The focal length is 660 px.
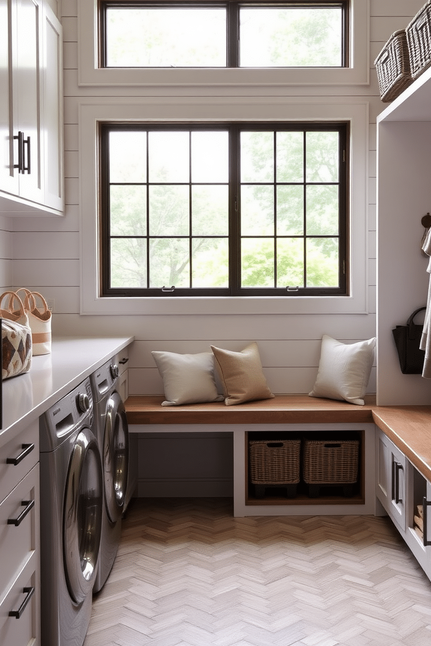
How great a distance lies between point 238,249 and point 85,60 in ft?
4.63

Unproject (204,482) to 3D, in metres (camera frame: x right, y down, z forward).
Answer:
(-0.07, 0.95, 3.98)

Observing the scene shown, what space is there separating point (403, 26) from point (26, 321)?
2.81 m

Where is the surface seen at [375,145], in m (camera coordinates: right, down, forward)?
(0.95, -1.06, 3.90)

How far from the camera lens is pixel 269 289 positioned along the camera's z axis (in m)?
4.00

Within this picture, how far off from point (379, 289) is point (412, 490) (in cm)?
113

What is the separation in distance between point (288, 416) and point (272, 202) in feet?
4.32

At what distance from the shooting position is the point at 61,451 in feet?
6.55

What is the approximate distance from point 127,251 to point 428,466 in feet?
7.41

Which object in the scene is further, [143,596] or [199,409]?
[199,409]

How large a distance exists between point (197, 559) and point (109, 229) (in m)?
1.99

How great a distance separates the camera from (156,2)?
154 inches

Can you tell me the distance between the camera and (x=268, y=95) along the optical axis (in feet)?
12.7

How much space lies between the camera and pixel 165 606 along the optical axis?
2.61m

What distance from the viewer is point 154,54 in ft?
12.9

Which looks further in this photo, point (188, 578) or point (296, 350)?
point (296, 350)

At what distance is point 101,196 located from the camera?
13.1ft

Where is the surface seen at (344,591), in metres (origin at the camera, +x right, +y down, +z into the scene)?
(0.53, 1.09, 2.70)

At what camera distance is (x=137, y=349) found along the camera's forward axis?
12.9ft

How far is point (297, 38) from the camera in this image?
3940 mm
